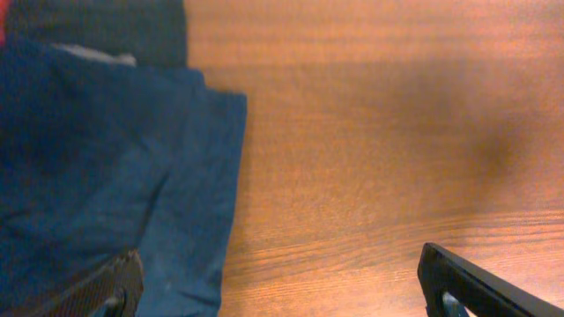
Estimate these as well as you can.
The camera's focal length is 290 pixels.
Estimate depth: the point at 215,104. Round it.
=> 34 cm
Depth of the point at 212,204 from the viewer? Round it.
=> 30 cm
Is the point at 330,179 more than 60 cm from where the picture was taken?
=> no
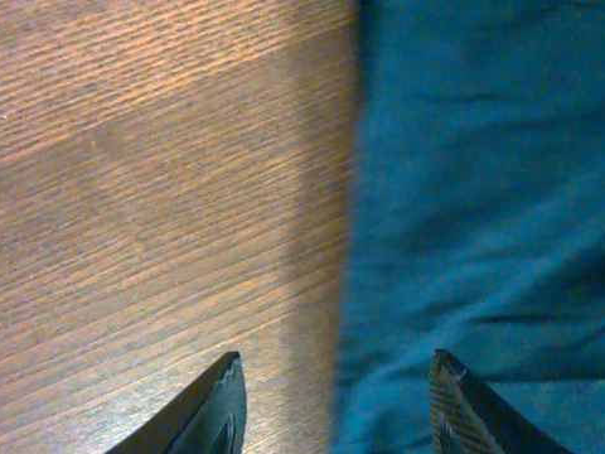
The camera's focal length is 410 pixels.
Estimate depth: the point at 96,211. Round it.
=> 17 cm
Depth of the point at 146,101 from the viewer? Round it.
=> 17 cm
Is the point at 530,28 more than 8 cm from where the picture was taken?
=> yes
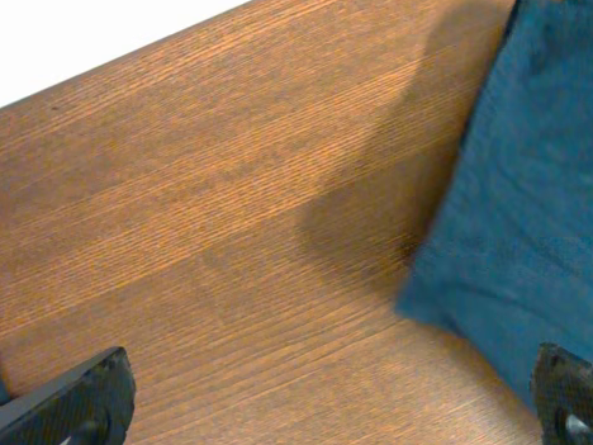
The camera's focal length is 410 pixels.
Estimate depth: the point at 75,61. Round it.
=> 29 cm
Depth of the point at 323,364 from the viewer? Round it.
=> 27 cm
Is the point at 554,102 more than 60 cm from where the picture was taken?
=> no
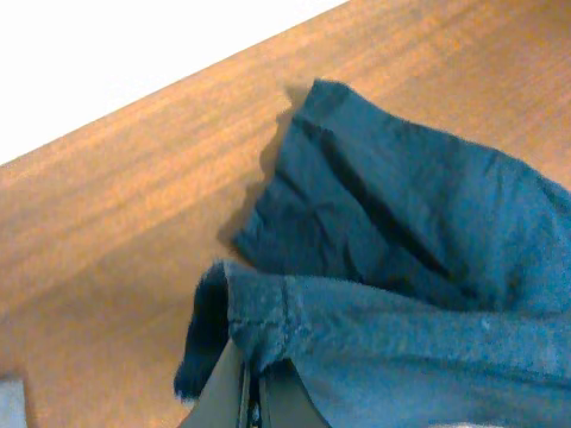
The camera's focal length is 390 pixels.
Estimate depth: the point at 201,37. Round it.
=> 43 cm
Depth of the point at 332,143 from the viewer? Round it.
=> 45 cm
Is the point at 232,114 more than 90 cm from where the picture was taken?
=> no
